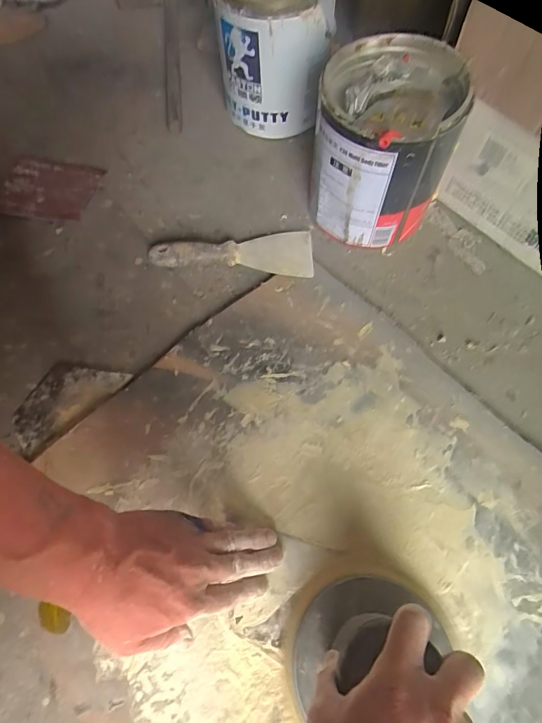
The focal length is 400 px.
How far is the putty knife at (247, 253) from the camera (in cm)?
50.6
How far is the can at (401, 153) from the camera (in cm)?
47.3
